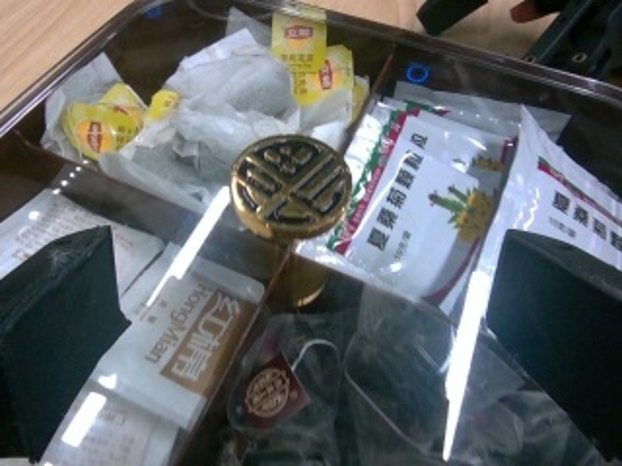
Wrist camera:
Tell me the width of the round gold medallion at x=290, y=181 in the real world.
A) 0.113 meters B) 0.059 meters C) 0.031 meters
C
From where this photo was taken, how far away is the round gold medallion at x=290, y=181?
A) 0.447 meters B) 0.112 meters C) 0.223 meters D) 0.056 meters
B
